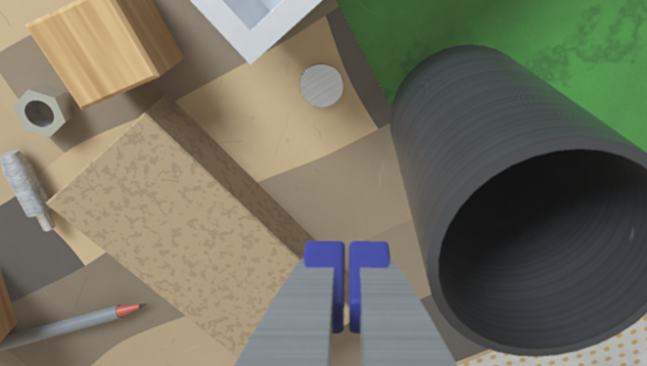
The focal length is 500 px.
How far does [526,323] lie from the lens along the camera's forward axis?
15.4 cm

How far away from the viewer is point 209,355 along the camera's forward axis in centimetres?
30.3

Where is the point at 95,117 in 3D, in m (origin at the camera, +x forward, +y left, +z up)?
(0.239, 0.106, 0.030)

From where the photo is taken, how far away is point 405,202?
0.25 metres

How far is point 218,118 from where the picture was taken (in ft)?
0.78

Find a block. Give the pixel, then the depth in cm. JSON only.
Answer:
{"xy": [107, 42], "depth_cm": 18.8}

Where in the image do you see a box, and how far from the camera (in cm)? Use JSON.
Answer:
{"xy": [187, 222], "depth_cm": 22.9}

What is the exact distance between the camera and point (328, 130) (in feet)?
0.78

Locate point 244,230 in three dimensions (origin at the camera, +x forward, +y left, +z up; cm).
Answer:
(22.9, 3.6, -2.1)

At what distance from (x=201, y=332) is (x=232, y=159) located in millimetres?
112

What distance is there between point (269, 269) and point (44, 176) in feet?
0.39

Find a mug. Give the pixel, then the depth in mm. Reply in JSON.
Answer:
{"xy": [538, 217], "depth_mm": 195}

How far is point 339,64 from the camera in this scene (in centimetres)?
22.4

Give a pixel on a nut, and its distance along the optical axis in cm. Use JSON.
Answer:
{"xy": [34, 114], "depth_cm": 23.5}

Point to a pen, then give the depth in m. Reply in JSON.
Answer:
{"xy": [66, 326], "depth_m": 0.286}

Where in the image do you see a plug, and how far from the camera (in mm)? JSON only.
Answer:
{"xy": [27, 187], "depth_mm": 244}

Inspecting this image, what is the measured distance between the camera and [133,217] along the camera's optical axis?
22.8 centimetres

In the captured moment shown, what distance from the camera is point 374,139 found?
0.24m

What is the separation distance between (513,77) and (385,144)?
8.4cm
